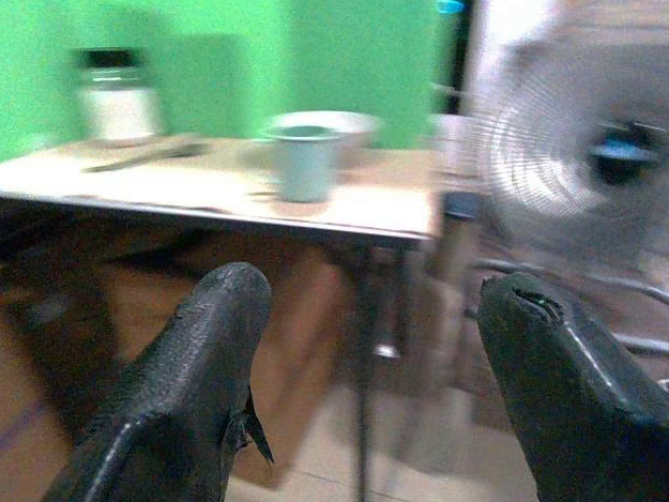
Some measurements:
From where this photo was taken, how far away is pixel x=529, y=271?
Around 33.0 inches.
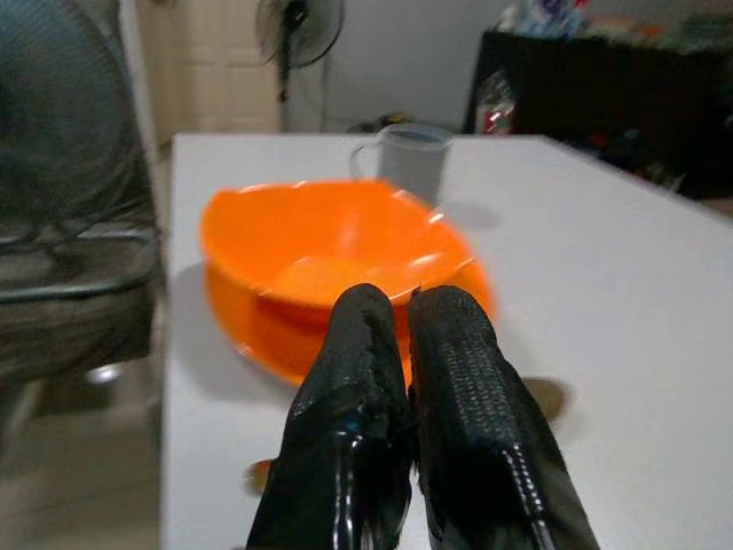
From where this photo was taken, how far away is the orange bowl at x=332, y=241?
Around 15.5 inches.
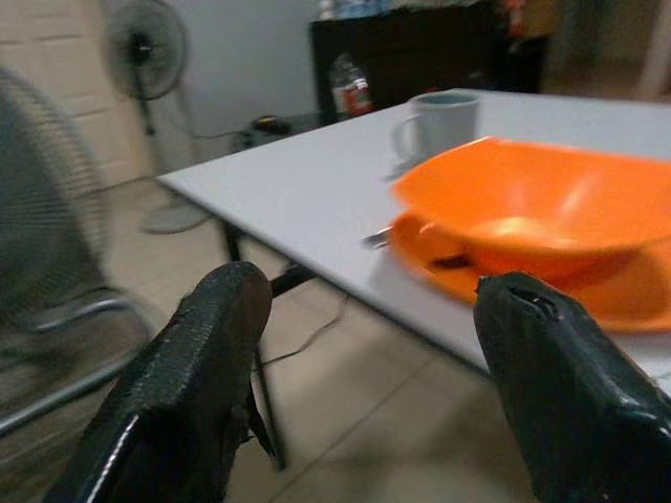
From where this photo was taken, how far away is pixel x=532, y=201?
Around 14.4 inches.
